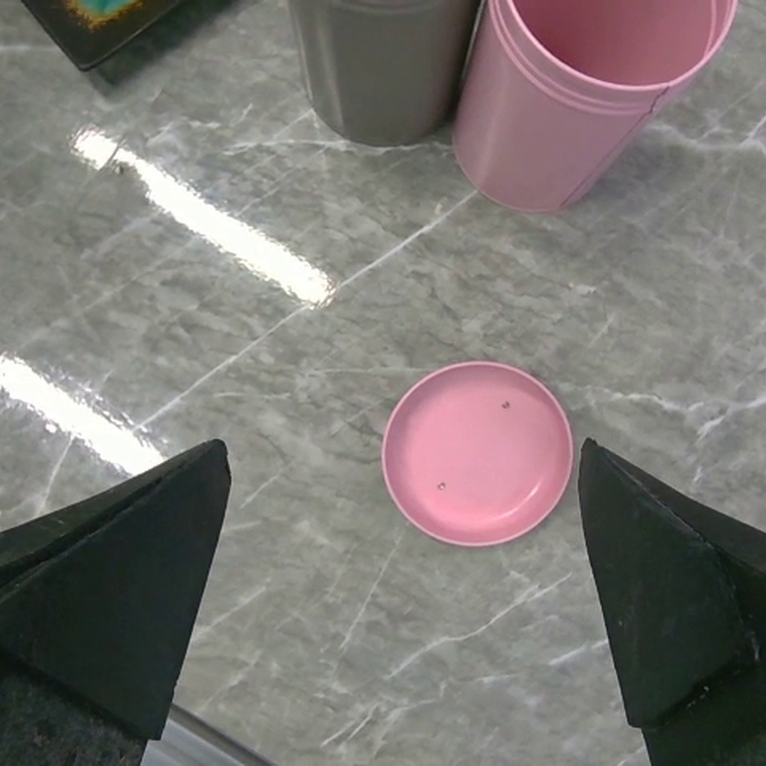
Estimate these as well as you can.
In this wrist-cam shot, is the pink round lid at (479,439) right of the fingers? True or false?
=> true
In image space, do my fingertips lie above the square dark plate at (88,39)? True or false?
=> False.
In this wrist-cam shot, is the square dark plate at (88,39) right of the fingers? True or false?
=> false
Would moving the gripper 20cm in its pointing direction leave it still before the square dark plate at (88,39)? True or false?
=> true
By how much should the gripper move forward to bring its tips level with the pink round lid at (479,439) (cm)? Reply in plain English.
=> 13.9cm.
